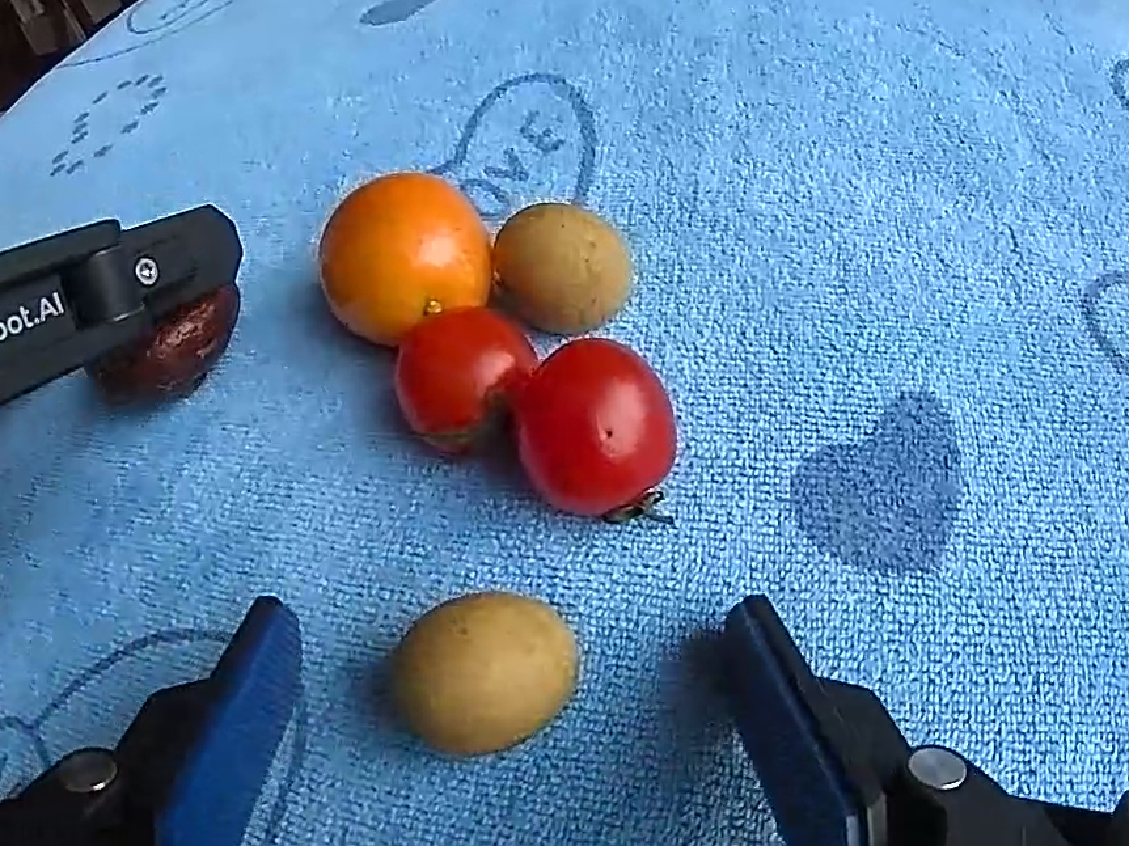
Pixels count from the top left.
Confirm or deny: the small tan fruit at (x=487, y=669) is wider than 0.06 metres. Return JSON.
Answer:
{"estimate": false}
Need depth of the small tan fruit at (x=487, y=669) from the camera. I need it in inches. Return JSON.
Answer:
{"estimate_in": 4.3}
